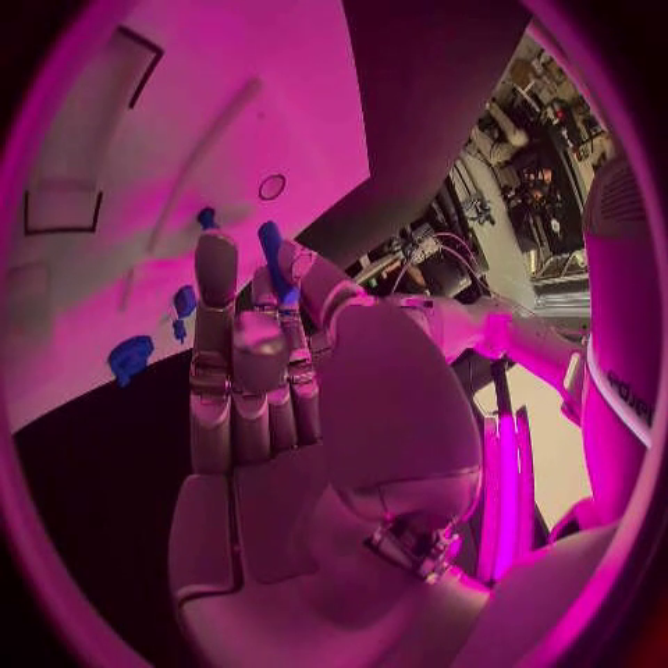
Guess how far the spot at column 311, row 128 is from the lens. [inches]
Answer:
3.9 in
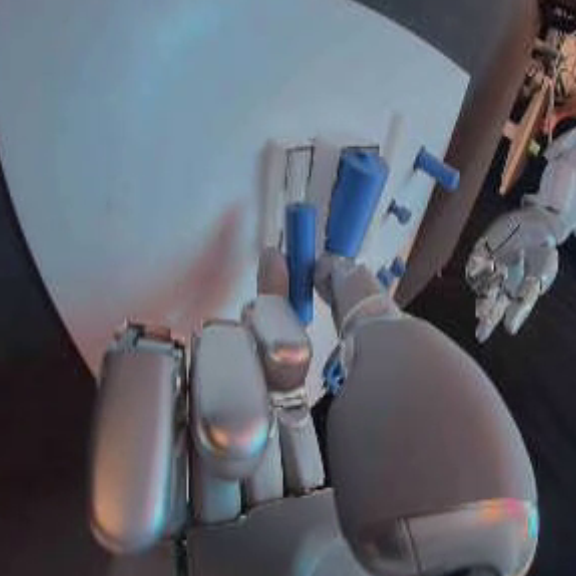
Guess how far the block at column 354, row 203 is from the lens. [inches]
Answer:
6.4 in
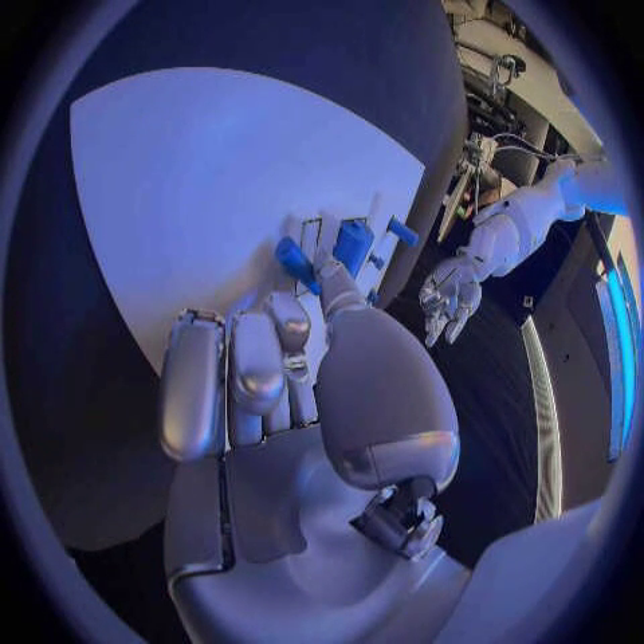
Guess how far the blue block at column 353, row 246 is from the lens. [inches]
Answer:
5.6 in
